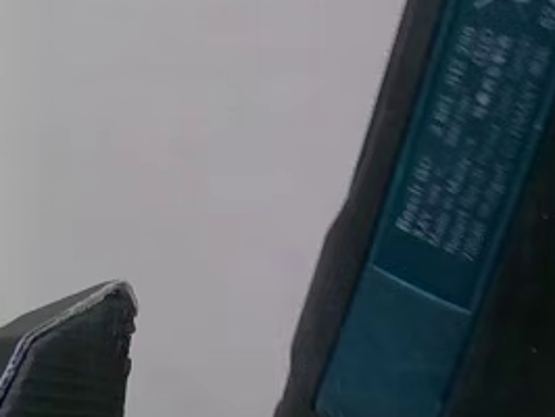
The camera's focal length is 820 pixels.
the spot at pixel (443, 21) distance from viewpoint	78 millimetres.
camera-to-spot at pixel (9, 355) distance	79 millimetres.
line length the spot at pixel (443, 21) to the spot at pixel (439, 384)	38 millimetres.
